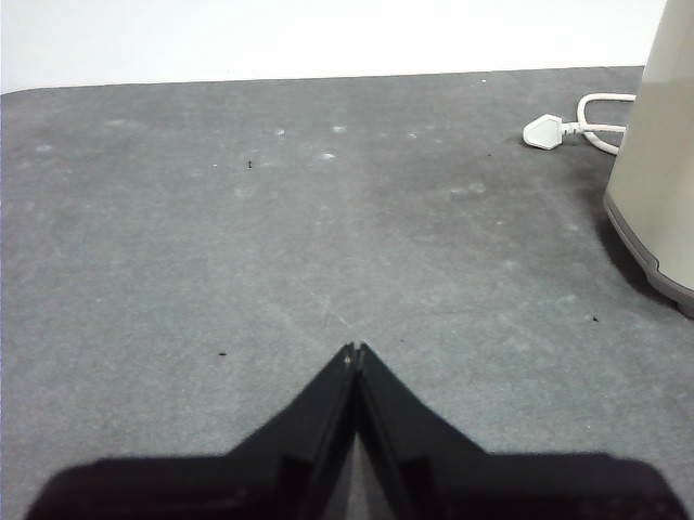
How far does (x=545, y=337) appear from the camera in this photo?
0.916ft

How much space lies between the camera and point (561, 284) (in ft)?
1.044

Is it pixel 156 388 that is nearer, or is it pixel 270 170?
pixel 156 388

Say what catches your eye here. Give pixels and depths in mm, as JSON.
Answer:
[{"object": "toaster", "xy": [657, 172], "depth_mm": 292}]

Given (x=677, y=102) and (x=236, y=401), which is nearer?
(x=236, y=401)

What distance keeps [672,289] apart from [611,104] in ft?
1.275

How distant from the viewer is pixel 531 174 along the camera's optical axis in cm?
44.2

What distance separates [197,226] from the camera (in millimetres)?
368

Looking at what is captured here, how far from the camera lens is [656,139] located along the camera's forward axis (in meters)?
0.294

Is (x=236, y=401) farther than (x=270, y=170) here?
No

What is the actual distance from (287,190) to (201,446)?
241 mm

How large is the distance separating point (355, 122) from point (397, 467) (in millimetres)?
502

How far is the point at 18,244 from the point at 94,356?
0.470ft

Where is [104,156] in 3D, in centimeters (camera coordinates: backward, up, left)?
(-46.6, 9.8, 23.6)

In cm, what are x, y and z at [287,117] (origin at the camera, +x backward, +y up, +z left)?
(-55.2, 16.0, 7.5)

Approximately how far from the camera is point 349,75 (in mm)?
675

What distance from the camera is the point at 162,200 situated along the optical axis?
0.399 meters

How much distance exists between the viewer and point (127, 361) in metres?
0.262
